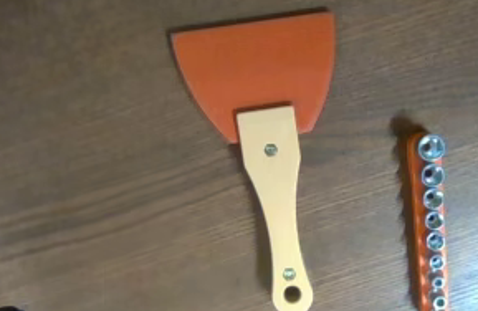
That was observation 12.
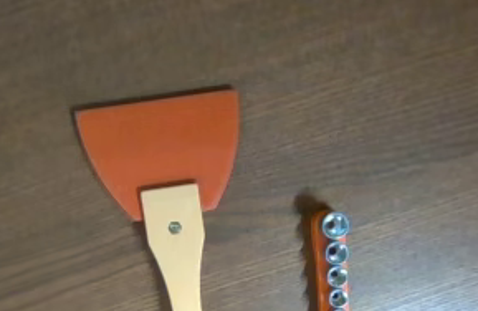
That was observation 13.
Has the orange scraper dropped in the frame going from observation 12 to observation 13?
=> yes
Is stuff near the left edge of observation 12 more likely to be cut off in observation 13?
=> yes
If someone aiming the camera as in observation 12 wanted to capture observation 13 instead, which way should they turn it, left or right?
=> right
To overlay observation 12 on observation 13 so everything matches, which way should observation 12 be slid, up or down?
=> down
